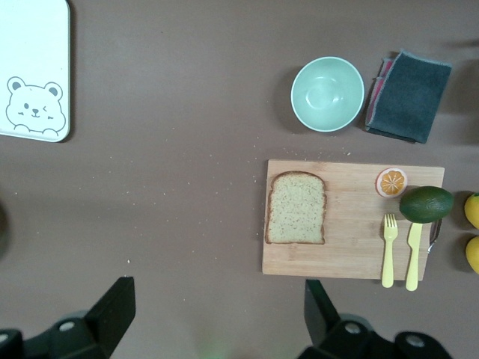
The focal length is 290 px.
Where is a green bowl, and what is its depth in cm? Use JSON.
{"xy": [328, 86], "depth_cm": 50.5}
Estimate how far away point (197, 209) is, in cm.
58.3
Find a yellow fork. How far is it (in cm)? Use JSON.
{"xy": [390, 220], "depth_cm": 55.2}
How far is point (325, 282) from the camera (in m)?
0.606
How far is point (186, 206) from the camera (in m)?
0.583
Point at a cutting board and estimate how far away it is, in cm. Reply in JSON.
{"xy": [352, 252], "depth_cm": 57.7}
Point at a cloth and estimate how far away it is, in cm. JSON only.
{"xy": [409, 85], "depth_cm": 50.0}
